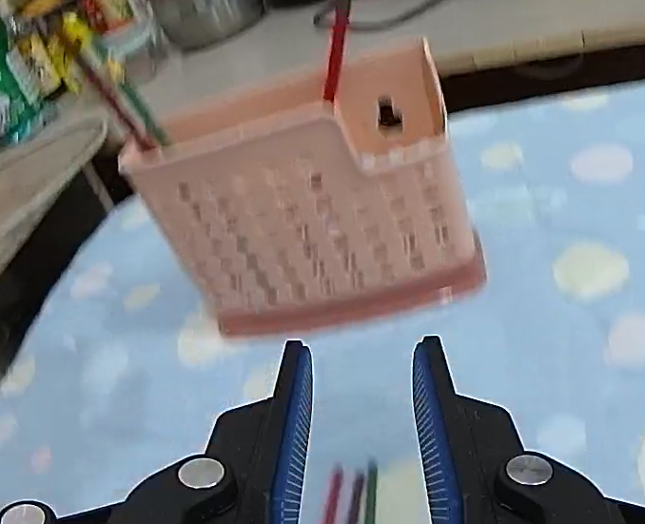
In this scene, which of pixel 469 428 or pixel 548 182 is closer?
pixel 469 428

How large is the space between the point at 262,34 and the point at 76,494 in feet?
2.284

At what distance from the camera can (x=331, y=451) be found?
307mm

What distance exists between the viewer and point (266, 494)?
7.8 centimetres

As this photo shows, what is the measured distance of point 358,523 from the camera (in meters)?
0.269

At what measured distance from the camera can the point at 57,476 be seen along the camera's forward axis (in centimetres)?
35.7

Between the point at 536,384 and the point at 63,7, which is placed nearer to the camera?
the point at 536,384

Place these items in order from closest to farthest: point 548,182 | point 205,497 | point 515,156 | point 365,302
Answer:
point 205,497 → point 365,302 → point 548,182 → point 515,156

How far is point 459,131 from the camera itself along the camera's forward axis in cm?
50.5

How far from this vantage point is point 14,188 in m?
0.627

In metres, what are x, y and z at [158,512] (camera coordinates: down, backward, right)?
(0.033, -0.070, -0.022)

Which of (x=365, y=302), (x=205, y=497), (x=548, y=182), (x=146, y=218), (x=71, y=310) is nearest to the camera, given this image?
(x=205, y=497)

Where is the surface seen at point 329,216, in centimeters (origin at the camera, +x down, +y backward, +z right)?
(-2.5, -32.7, 0.4)

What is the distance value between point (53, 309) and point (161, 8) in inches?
21.44

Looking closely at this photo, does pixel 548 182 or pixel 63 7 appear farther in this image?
pixel 63 7

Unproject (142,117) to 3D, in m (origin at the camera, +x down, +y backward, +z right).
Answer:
(-0.090, -0.357, -0.116)

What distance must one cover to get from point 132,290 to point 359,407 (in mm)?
260

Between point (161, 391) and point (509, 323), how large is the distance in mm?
232

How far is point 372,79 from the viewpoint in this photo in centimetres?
33.5

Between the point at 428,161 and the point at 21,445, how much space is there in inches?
14.01

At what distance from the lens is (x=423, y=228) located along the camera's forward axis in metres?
0.332

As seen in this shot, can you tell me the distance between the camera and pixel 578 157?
0.418 meters

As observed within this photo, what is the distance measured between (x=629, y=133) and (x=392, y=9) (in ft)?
1.363
